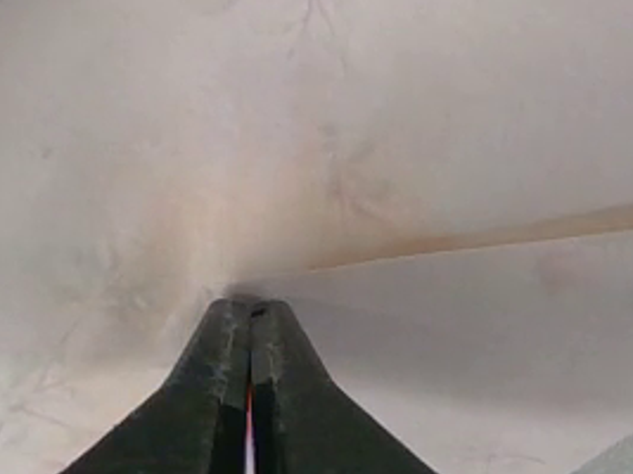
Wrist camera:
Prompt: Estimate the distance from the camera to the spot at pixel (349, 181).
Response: 144 mm

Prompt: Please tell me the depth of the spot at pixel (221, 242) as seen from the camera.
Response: 148 mm

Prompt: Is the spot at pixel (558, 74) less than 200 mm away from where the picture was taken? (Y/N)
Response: Y

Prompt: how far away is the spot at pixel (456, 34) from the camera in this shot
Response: 135 mm

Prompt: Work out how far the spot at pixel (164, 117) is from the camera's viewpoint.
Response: 140 mm

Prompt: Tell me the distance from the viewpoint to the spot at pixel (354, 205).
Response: 146 mm

